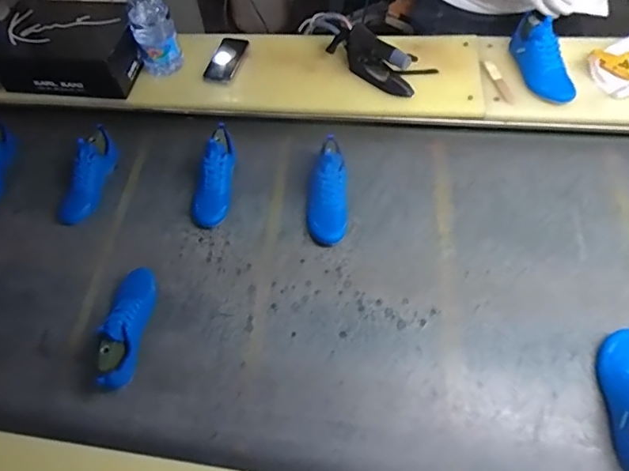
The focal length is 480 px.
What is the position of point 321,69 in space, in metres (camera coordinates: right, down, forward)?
(0.016, -0.410, 1.190)

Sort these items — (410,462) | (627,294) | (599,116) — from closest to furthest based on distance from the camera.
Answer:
(410,462)
(627,294)
(599,116)

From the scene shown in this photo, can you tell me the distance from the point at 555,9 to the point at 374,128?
1.476ft

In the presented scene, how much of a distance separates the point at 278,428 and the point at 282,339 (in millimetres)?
154

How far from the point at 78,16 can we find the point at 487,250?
3.554ft

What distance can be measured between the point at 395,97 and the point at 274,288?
1.767 feet

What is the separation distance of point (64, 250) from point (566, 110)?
1.141 meters

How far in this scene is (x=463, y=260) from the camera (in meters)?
0.958

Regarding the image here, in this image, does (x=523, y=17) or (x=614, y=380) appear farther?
(x=523, y=17)

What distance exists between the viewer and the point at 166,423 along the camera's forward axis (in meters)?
0.830

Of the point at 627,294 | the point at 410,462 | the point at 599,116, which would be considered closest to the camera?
the point at 410,462

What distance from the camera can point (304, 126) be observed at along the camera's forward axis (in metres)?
1.148

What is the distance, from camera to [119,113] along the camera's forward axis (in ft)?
3.839

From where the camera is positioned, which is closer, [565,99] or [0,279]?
[0,279]

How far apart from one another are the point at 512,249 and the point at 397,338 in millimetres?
297

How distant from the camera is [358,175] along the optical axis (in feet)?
3.490

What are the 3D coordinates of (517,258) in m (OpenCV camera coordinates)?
(0.390, 0.045, 0.961)

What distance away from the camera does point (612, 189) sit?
1.035 m

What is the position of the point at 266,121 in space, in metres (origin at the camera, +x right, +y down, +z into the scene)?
(-0.118, -0.277, 1.157)

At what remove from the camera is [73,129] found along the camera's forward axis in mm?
1145

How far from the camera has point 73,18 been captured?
113.1 centimetres

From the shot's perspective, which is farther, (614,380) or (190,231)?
(190,231)

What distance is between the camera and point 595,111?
43.27 inches
